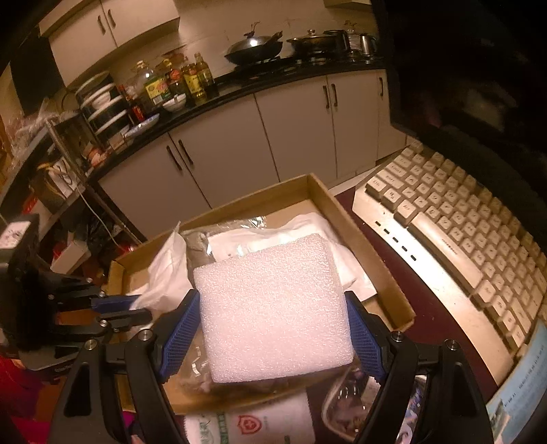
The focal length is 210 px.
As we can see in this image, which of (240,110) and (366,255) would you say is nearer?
(366,255)

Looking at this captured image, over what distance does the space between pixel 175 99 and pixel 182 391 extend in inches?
39.30

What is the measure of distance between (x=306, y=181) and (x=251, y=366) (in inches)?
8.74

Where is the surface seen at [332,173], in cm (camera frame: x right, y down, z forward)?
(38.9, -38.5, 123.2)

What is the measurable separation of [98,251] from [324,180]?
136.6 centimetres

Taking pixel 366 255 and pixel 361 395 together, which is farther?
pixel 366 255

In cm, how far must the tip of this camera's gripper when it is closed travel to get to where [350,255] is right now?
10.4

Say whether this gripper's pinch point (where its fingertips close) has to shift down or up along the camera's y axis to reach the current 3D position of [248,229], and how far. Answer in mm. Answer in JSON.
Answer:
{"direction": "up", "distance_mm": 43}

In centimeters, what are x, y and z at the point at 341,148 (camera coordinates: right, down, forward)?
(42.8, -51.9, 112.2)

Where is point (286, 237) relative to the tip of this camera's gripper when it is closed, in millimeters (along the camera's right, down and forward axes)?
(15, -34, 69)

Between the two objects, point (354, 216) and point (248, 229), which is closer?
point (248, 229)

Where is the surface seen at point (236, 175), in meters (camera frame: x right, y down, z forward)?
(-0.159, -0.287, 0.975)

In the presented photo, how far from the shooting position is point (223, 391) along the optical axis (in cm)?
13.5

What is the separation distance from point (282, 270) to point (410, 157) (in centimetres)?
24.9

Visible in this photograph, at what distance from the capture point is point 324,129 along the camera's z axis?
98.7 centimetres

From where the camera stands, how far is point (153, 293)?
6.27 inches

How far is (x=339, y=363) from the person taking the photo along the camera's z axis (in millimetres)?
83

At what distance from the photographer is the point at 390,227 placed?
212mm

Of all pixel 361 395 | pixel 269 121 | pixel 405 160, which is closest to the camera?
pixel 361 395

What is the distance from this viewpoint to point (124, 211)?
0.822m

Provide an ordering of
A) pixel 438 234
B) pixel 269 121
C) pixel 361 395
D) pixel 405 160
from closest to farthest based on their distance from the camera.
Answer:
pixel 361 395 < pixel 438 234 < pixel 405 160 < pixel 269 121

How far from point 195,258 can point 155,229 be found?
35.57 inches

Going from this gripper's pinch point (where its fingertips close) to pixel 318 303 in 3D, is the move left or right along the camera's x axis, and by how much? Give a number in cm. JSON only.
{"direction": "right", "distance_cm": 2.2}

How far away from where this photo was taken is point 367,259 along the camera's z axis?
17.7cm

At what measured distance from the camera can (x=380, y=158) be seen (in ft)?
4.291

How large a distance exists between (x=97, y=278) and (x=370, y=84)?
205.4 centimetres

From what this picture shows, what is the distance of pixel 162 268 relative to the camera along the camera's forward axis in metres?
0.182
